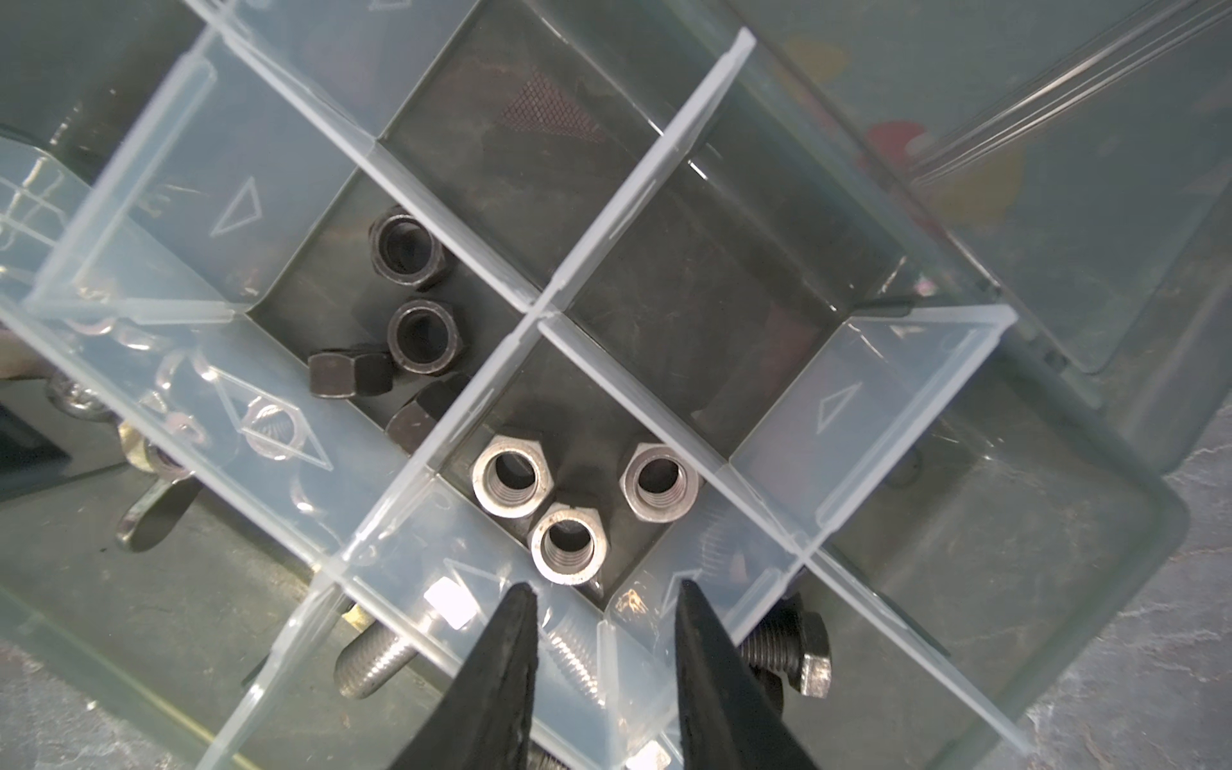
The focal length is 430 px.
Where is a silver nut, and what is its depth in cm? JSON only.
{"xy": [511, 474], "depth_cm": 14.2}
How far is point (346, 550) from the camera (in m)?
0.086
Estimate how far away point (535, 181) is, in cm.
13.3
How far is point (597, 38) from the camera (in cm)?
12.4
